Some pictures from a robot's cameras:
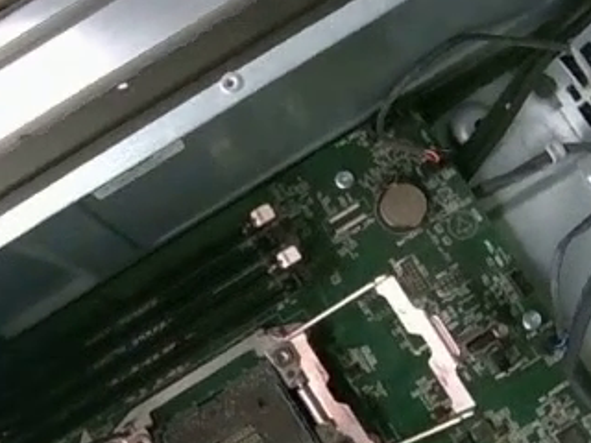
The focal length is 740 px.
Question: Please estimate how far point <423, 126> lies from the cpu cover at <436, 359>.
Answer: 10.2 centimeters.

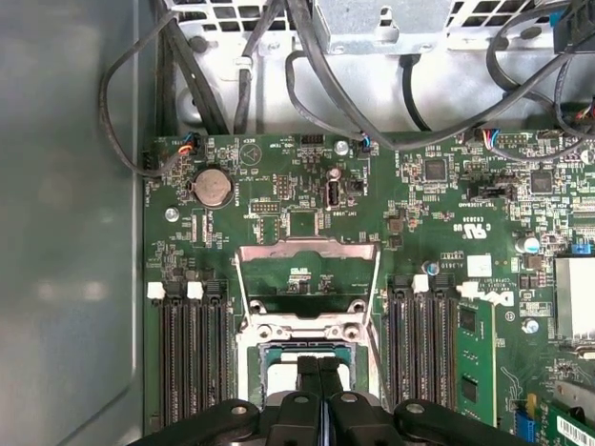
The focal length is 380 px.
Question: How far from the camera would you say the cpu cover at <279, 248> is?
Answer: 19.9 centimeters.

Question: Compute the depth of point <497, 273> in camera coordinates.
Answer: 20.6 centimeters.

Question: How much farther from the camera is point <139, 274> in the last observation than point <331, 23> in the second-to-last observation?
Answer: 2.7 centimeters.

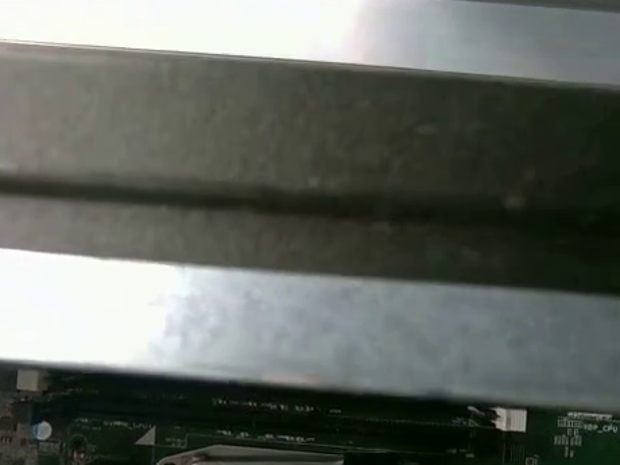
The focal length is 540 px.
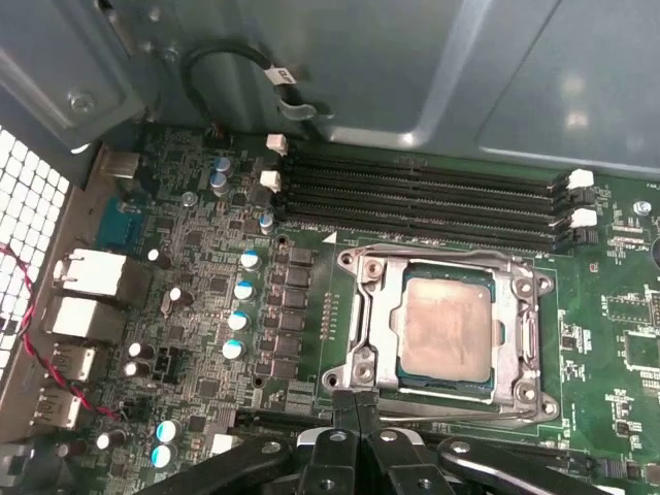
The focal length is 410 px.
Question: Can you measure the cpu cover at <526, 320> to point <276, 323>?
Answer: 11.3 centimeters.

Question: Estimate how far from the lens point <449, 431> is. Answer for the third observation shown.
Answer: 16.8 centimeters.

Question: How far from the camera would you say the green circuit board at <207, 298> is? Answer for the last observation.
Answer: 19.0 centimeters.

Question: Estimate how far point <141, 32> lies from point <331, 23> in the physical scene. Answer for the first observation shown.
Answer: 20.2 centimeters.

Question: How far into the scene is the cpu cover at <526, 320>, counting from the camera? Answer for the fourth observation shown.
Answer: 18.3 centimeters.

